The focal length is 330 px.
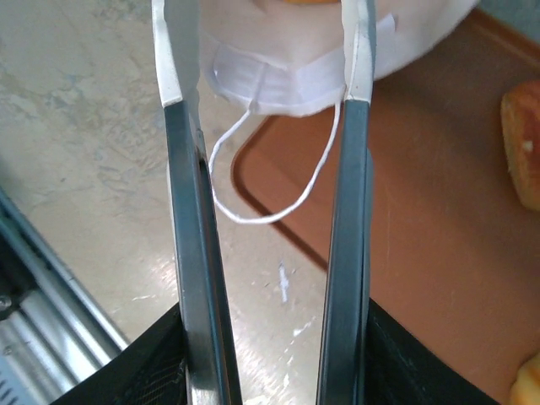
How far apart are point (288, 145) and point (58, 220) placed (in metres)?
0.259

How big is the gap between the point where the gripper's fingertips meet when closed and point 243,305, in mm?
227

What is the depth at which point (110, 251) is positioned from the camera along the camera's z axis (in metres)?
0.340

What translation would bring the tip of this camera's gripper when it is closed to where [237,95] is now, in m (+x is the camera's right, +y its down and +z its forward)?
(-0.026, -0.111, 0.152)

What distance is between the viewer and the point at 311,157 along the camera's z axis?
0.312 meters

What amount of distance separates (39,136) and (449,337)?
1.517 feet

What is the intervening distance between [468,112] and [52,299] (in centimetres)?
45.0

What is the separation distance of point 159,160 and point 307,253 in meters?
0.178

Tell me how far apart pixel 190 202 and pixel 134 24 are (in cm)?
36.6

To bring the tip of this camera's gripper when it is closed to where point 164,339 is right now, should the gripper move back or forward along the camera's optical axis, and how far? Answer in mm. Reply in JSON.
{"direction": "back", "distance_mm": 26}

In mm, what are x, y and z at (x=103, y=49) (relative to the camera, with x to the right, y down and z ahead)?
(-188, -170, 368)

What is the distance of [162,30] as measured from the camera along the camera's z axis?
9.9cm

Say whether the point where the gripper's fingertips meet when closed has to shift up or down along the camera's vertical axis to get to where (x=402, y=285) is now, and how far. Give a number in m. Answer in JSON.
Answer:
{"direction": "down", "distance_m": 0.042}

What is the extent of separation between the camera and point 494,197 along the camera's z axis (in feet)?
0.926

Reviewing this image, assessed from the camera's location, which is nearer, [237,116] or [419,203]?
[419,203]

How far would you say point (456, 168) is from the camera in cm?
29.0

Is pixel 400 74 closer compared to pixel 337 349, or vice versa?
pixel 337 349

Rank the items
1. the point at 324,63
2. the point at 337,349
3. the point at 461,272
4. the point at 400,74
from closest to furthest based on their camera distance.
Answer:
the point at 337,349 → the point at 324,63 → the point at 461,272 → the point at 400,74

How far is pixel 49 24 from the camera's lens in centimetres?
38.4

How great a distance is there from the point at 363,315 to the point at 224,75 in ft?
0.713

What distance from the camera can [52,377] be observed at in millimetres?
335

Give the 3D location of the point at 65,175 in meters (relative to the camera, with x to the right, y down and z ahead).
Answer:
(-0.224, -0.027, 0.358)

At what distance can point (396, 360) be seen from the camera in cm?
6.3

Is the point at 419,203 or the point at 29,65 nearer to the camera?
the point at 419,203

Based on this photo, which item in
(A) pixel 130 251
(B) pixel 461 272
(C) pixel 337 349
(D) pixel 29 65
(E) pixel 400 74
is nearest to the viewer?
(C) pixel 337 349

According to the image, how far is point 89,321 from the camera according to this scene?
0.336 m

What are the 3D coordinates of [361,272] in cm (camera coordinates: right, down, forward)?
(2.2, 1.7, 7.9)
